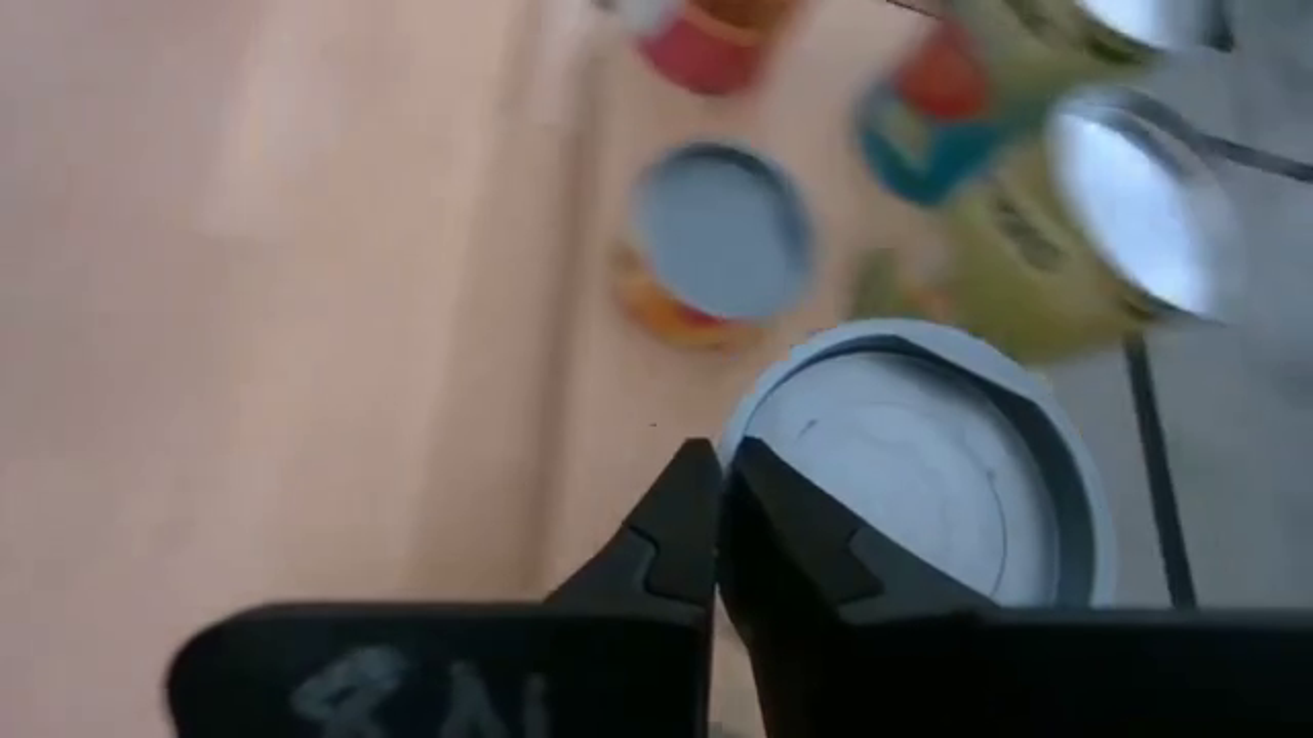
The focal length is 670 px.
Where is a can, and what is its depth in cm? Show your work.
Pixel: (712, 247)
Edge pixels: (683, 343), (751, 152)
Size in the image = √((751 − 683)² + (343 − 152)²) = 203 px
Real size ≈ 6.8 cm
Distance from the camera = focal length × real size / size in the image = 670 × 6.8 / 203 = 22.4 cm
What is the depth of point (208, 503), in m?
0.21
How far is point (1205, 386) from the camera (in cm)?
154.8
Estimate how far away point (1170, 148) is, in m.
0.18
